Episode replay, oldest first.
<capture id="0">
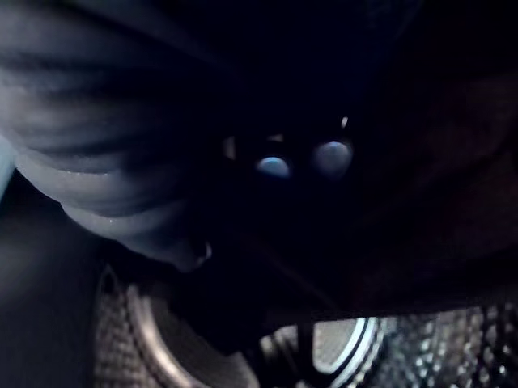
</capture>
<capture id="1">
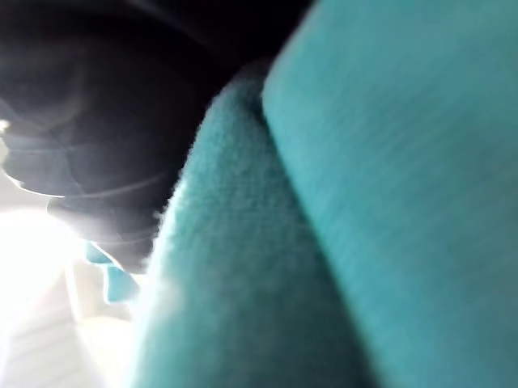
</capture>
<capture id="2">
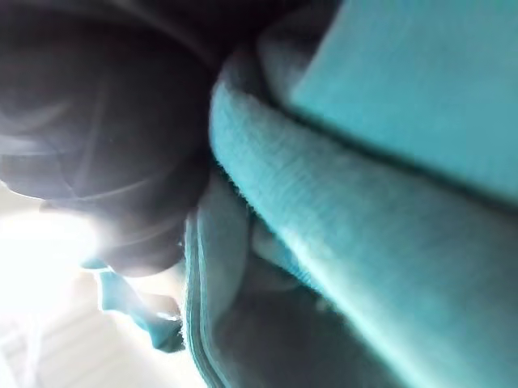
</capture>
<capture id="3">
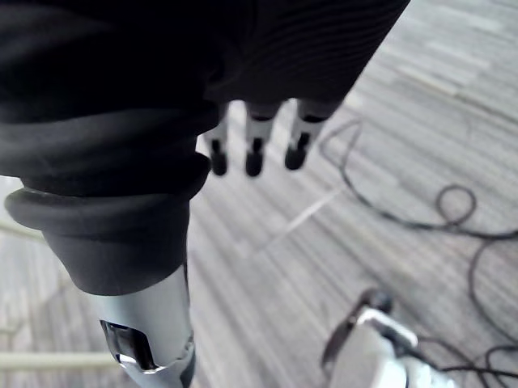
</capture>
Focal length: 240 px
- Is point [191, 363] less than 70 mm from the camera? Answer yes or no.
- No.
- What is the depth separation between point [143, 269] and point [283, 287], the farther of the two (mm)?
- 472 mm.
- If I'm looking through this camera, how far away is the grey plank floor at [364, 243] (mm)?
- 510 mm.
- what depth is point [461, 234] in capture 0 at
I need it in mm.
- 75 mm.
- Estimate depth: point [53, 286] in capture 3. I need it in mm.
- 878 mm.
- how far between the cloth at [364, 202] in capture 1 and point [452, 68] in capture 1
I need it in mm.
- 31 mm.
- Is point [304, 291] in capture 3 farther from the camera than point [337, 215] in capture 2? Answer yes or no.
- Yes.
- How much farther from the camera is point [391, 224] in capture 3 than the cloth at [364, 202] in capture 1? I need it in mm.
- 449 mm.
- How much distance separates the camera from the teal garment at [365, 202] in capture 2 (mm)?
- 32 mm.
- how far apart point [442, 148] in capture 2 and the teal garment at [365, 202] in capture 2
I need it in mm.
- 11 mm.
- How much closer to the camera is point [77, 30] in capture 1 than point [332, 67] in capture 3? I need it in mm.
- 29 mm.
